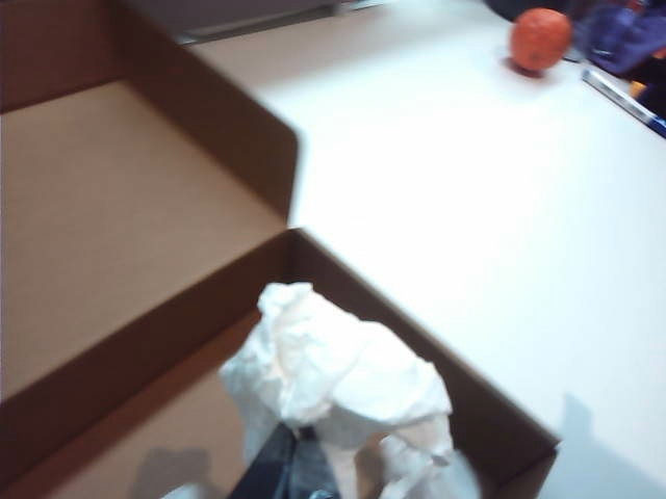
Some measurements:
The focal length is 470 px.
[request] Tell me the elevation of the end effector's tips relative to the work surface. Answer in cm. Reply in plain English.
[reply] The tips are 17.1 cm up.
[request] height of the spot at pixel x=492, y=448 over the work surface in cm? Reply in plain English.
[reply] It's 2.6 cm up.
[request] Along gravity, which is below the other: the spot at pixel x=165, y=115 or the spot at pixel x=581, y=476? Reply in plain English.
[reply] It's the spot at pixel x=581, y=476.
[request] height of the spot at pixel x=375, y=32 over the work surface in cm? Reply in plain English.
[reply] Its height is 0.0 cm.
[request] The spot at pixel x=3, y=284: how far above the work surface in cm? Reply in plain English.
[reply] It's 5.9 cm up.
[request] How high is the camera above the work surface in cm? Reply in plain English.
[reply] The camera is at 26.8 cm.
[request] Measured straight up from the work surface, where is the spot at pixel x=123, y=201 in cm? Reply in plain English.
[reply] Its height is 5.9 cm.
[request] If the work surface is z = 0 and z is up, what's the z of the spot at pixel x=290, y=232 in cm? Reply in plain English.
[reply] Its height is 5.6 cm.
